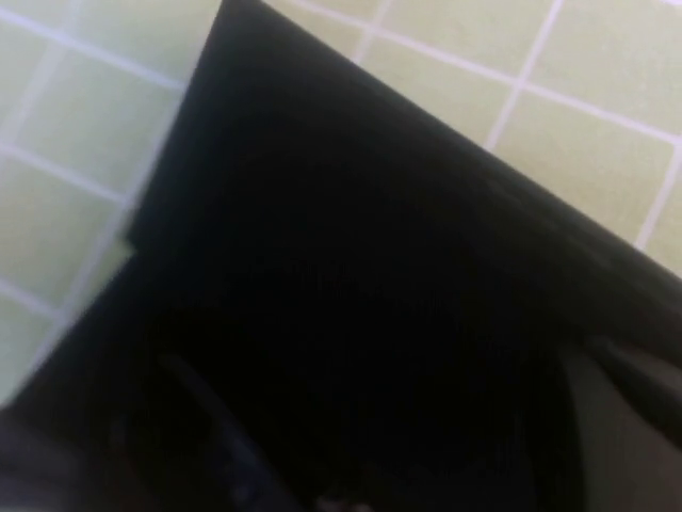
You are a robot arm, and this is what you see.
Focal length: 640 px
Given the spot at pixel (629, 462) and the spot at pixel (32, 45), return the one closer to the camera.
Answer:
spot at pixel (629, 462)
Compared with the spot at pixel (593, 449), is the spot at pixel (502, 110) closer to the camera?
Answer:
No
what depth is the spot at pixel (621, 386) at
[mm] Just the number.
Answer:
95
Work out how far the spot at pixel (579, 368) is from the camera's viewpoint. [mm] Just the number.
Answer:
101
